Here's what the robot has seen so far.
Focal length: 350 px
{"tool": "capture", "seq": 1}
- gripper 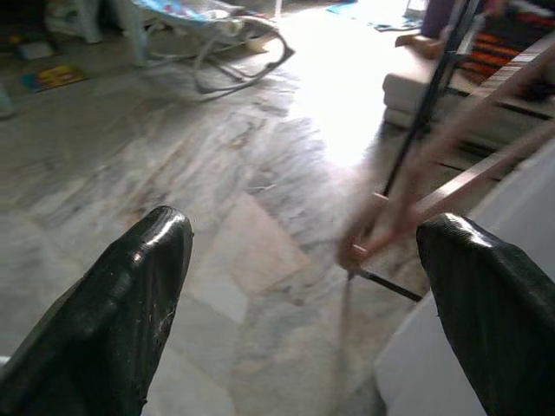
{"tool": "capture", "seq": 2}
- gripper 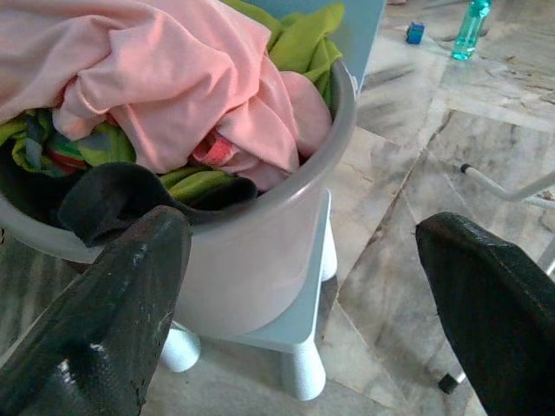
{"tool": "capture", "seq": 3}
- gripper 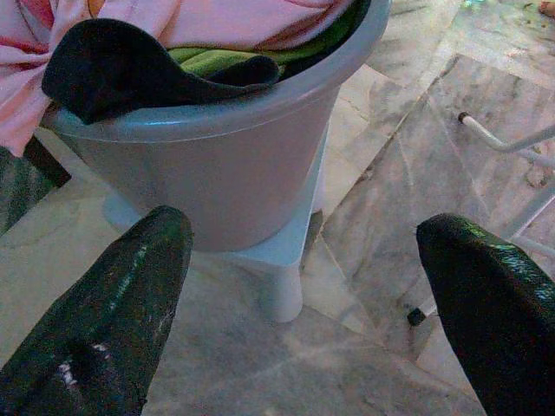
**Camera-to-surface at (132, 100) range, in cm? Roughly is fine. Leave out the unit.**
17

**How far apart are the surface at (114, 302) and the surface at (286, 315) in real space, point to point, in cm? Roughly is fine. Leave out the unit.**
61

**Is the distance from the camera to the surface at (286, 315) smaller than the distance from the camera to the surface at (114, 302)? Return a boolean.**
false

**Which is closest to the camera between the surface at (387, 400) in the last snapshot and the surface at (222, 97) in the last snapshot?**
surface at (222, 97) in the last snapshot

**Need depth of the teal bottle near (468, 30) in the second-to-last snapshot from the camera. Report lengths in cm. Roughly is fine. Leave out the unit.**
115

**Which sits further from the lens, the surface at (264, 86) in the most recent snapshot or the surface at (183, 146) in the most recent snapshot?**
surface at (183, 146) in the most recent snapshot

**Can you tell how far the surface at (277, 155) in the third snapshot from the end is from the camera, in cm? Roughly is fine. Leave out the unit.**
120

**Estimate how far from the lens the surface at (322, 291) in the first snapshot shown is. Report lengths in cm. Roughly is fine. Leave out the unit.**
86

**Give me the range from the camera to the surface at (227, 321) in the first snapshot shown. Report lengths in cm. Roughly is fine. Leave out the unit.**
81

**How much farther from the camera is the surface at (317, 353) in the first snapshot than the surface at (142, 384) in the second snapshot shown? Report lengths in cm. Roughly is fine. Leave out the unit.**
70

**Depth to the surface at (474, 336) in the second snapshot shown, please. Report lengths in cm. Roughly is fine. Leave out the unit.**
8

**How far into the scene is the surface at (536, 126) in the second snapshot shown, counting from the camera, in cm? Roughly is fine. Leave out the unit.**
102

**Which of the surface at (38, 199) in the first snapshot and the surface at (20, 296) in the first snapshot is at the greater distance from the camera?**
surface at (38, 199) in the first snapshot

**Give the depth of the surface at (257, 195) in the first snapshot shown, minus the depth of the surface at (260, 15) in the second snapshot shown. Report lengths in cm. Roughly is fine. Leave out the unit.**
73

